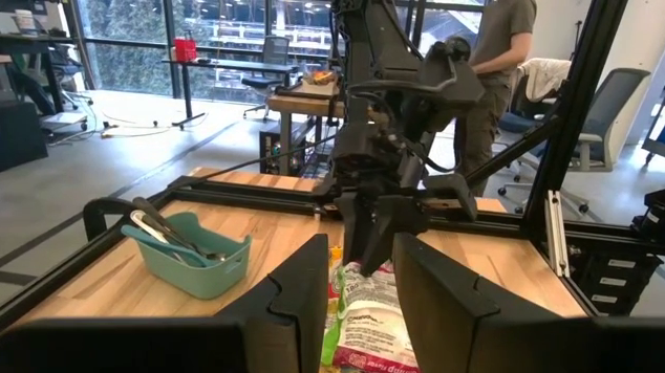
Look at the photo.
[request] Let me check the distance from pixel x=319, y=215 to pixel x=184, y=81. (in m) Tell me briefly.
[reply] About 4.46 meters apart.
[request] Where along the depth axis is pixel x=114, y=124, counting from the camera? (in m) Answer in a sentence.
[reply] I'd estimate 4.09 meters.
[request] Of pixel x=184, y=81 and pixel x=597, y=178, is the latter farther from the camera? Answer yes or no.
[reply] No.
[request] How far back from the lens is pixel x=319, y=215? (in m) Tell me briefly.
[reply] 0.68 meters from the camera.
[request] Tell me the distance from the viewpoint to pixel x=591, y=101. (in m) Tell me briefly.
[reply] About 0.55 meters from the camera.
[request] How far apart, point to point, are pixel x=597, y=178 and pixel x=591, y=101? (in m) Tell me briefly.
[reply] roughly 3.51 meters
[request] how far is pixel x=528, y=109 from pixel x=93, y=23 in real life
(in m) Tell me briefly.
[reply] About 5.36 meters.
